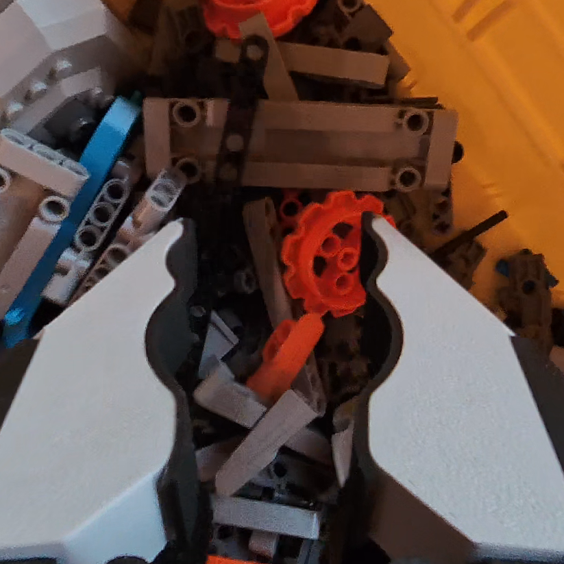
Question: Check whether point 217,542 lies at a greater depth than the yellow bin at 549,13.
Answer: Yes.

Question: the camera and the orange gear at 325,255 more than 10 centimetres apart?
Answer: Yes.

Question: Could you estimate how far point 434,146 is from the camera?
Answer: I'd say 15.8 centimetres.

Question: In terms of distance to the camera, which is greater: point 220,558 or point 469,476?
Answer: I'd go with point 220,558.

Question: How far is point 273,560 from me, looking through this camera?
Answer: The depth is 17.9 centimetres.

Question: Q: distance between the yellow bin at 549,13 and point 434,146?
Answer: They're about 5.2 centimetres apart.

Question: Give an estimate of the distance between the orange gear at 325,255 and point 469,476.
Answer: 9.8 centimetres

